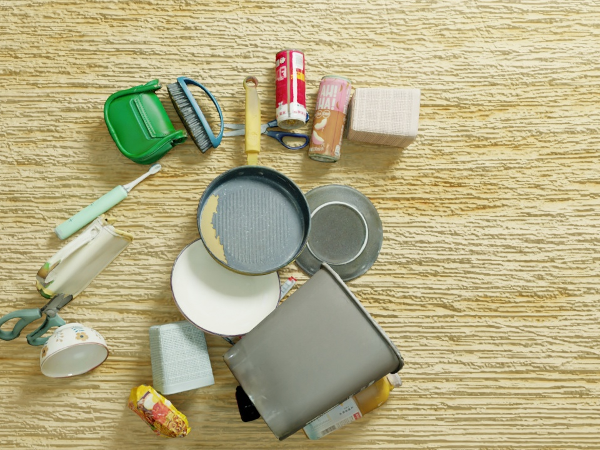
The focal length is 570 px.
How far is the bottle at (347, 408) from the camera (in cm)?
99.3
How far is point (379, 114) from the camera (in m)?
0.967
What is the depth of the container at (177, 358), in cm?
97.8
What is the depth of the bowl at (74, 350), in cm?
98.5
